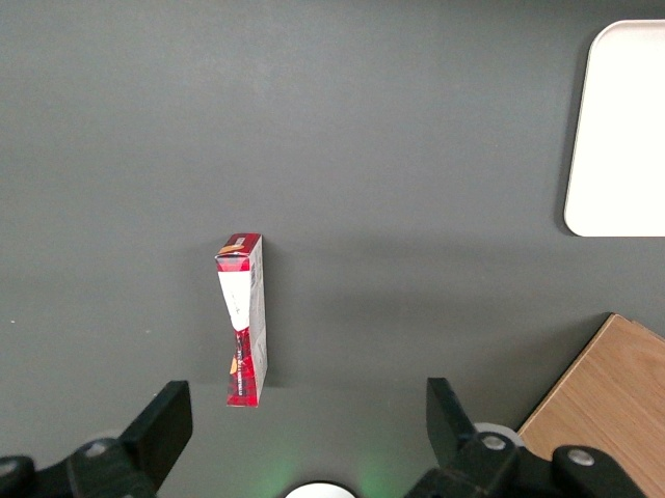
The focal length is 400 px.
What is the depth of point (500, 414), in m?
0.646
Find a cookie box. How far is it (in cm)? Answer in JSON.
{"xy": [244, 316], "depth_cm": 48.7}
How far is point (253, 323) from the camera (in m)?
0.517
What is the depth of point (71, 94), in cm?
51.3
